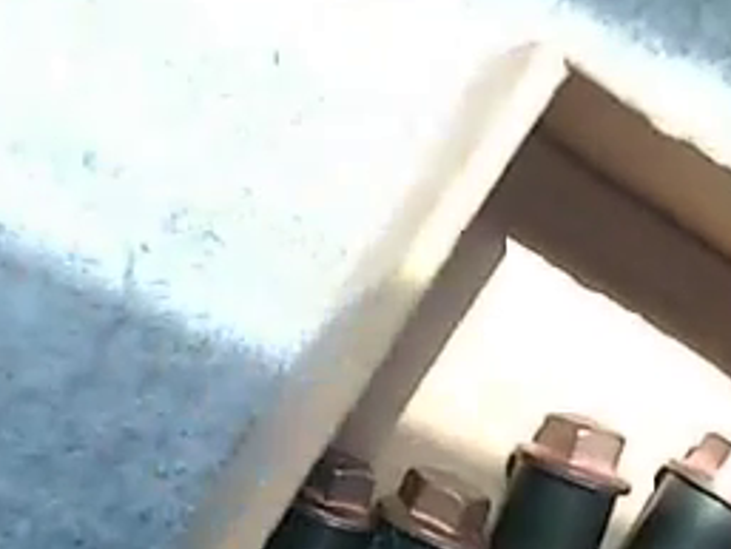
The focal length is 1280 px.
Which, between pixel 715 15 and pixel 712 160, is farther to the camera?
pixel 715 15

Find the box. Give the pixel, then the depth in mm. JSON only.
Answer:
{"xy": [371, 334], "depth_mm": 173}

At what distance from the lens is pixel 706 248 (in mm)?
231

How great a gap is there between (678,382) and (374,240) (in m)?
0.060

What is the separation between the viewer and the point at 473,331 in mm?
227

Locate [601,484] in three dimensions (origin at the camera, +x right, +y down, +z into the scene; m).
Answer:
(0.039, 0.035, 0.211)

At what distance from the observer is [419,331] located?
0.739ft

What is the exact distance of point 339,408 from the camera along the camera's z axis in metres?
0.172

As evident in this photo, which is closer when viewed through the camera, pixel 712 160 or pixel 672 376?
pixel 712 160

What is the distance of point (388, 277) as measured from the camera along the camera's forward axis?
0.181m

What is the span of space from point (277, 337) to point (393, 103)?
4.5 cm

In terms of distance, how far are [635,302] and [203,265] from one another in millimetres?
76

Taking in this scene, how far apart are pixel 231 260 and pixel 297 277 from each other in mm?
12

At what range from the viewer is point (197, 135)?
0.219 m

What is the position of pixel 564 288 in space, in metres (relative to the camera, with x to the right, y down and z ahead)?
(0.035, 0.003, 0.228)

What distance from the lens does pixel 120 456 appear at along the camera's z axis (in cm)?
22.1

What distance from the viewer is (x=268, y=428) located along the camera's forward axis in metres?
0.203
